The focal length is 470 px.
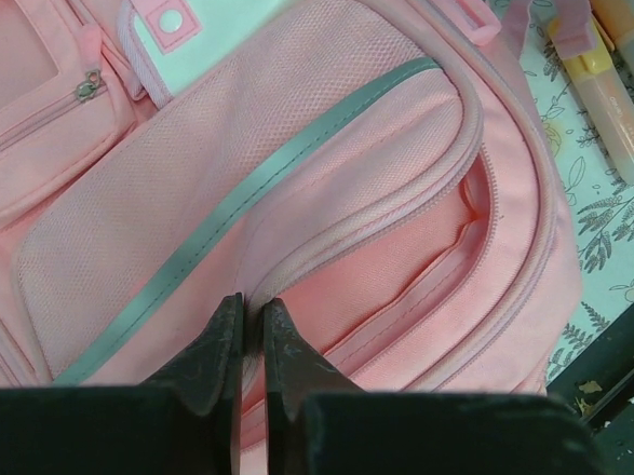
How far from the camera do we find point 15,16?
0.265 metres

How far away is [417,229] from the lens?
0.210 m

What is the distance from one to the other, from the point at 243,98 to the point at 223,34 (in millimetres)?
62

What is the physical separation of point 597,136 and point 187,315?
0.295 meters

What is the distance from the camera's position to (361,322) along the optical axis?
0.209 m

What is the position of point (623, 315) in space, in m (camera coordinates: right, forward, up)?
(0.200, 0.327, -0.052)

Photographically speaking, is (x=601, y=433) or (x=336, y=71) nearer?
(x=336, y=71)

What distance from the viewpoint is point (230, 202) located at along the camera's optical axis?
6.82 inches

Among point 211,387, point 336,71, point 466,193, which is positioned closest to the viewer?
point 211,387

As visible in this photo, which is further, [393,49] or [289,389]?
[393,49]

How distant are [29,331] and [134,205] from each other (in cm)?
8.7

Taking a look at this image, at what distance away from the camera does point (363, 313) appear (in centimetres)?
20.9

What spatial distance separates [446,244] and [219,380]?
155 millimetres

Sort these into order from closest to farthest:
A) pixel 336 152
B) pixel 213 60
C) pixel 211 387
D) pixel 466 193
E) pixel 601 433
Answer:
1. pixel 211 387
2. pixel 336 152
3. pixel 466 193
4. pixel 213 60
5. pixel 601 433

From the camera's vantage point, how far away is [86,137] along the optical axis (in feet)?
0.813

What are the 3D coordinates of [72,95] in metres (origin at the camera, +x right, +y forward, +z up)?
(-0.140, 0.252, 0.082)

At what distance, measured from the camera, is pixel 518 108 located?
7.98 inches

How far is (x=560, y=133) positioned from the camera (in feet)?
1.079

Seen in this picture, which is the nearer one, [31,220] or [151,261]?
[151,261]

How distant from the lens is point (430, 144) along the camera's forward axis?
166 mm

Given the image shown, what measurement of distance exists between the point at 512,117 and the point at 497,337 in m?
0.093

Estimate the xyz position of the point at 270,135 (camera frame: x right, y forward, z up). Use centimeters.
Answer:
(-1.8, 18.0, 3.9)

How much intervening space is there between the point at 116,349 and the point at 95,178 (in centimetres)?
8.5
